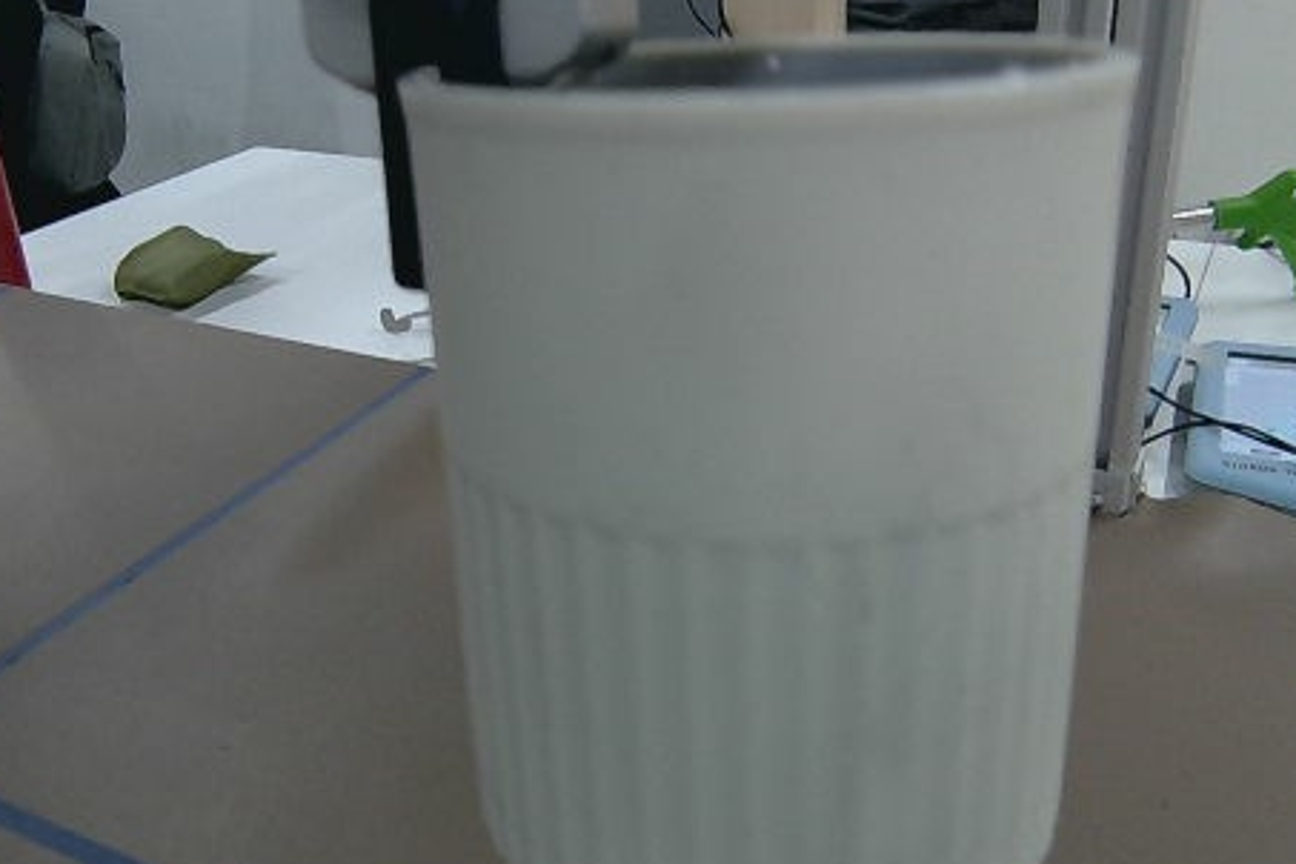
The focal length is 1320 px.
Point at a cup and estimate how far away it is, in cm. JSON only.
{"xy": [768, 301], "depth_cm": 14.0}
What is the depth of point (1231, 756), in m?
0.494
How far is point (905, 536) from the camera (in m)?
0.153
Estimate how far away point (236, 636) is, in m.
0.597
